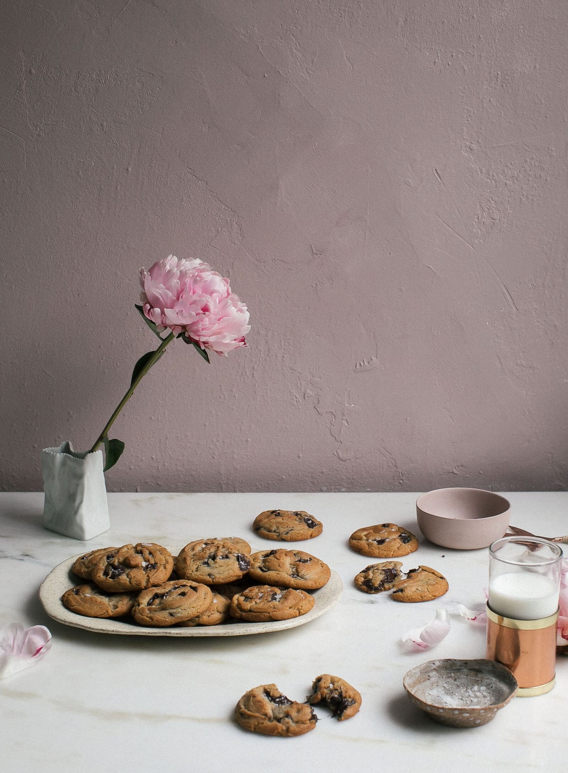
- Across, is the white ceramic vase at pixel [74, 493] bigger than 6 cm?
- yep
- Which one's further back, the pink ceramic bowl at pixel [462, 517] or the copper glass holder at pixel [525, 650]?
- the pink ceramic bowl
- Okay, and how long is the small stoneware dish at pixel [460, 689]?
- roughly 9.9 cm
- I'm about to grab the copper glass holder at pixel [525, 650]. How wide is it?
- roughly 6.4 cm
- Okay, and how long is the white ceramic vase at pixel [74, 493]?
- roughly 12.2 cm
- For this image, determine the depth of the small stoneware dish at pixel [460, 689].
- roughly 89.8 cm
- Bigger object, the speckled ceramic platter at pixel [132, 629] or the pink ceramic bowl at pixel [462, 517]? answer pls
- the speckled ceramic platter
